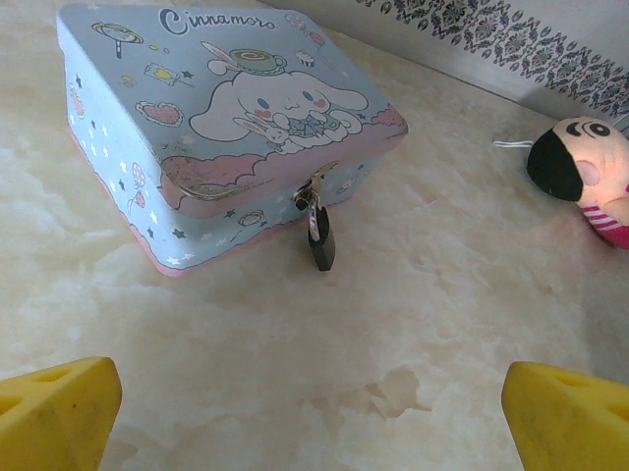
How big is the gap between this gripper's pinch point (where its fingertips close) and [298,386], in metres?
0.122

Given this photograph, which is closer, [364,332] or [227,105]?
[227,105]

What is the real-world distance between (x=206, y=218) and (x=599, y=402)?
0.475ft

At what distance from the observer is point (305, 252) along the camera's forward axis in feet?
0.853

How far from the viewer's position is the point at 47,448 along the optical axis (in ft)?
0.232

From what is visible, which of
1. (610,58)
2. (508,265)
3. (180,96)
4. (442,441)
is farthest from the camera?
(610,58)

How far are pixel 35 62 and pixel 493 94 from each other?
58.7 cm

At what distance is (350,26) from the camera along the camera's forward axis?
1.608ft

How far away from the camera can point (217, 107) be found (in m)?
0.189

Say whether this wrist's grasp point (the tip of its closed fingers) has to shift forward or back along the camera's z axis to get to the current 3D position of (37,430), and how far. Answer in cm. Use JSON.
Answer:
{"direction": "back", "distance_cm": 2.6}

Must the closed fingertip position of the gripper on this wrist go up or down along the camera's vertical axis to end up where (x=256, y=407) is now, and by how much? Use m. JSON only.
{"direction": "down", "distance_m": 0.050}

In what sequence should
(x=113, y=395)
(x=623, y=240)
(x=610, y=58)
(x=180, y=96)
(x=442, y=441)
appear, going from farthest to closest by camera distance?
(x=610, y=58)
(x=623, y=240)
(x=442, y=441)
(x=180, y=96)
(x=113, y=395)

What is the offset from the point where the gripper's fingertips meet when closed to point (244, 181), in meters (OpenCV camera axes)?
(-0.029, -0.060, 0.076)

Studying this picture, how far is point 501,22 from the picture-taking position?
51.7 cm

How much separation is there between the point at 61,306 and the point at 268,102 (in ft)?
0.475

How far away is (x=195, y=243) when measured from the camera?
0.620 ft

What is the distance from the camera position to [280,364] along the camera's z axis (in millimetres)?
210

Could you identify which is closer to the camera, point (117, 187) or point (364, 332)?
point (117, 187)

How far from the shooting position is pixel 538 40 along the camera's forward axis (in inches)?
21.57

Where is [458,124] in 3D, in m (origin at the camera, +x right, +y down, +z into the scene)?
(0.187, -0.143, 0.478)

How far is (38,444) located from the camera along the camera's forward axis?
0.069 m

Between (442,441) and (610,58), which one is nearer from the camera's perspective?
(442,441)

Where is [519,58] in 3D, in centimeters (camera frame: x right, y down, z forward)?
(31.4, -26.8, 56.8)

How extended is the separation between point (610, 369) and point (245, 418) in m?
0.329

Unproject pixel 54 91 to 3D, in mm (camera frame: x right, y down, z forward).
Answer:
(-163, -95, 246)

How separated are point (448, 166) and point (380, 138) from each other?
0.199 meters

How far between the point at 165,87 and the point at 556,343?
34.8 cm
